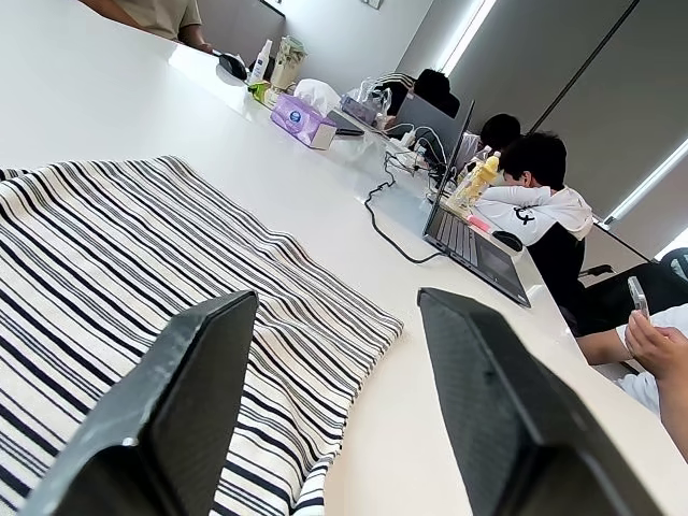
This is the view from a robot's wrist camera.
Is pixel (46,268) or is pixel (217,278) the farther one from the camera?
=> Pixel (217,278)
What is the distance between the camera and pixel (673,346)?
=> Approximately 0.705 m
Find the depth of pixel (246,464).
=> Approximately 0.167 m
